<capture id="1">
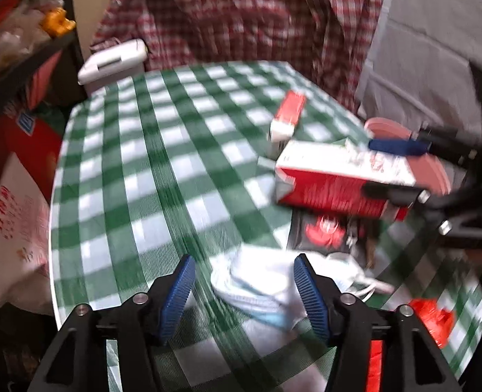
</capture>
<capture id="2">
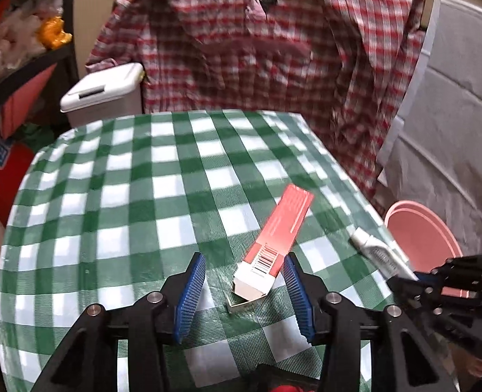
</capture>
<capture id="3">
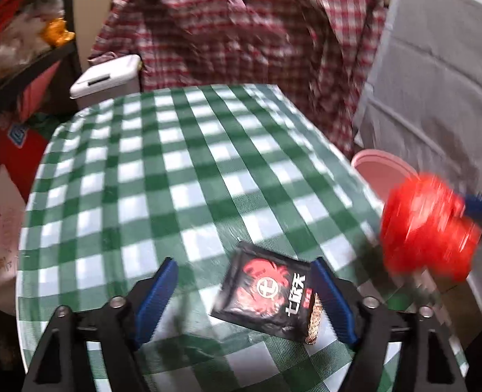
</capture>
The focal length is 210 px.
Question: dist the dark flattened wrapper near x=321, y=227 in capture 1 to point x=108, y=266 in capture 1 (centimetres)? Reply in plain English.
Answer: It comes to 19.2 centimeters.

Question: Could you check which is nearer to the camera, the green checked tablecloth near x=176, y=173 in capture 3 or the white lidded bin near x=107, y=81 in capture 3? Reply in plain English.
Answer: It's the green checked tablecloth.

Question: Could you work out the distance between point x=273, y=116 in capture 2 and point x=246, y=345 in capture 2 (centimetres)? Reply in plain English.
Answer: Estimated: 34.1 centimeters.

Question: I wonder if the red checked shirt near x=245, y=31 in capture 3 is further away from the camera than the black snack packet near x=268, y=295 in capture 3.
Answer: yes

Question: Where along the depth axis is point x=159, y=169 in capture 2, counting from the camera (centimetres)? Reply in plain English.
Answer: It's about 22.9 centimeters away.

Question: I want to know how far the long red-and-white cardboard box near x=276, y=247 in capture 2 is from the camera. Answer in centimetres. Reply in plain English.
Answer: Looks like 14.6 centimeters.

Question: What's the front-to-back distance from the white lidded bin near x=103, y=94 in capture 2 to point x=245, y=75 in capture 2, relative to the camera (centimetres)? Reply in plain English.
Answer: Just about 19.1 centimeters.

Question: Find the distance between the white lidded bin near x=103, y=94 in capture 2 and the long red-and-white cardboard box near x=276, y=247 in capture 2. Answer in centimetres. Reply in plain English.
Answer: Around 44.3 centimeters.

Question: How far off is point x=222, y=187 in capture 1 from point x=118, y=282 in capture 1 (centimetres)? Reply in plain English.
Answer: 13.0 centimeters or so.

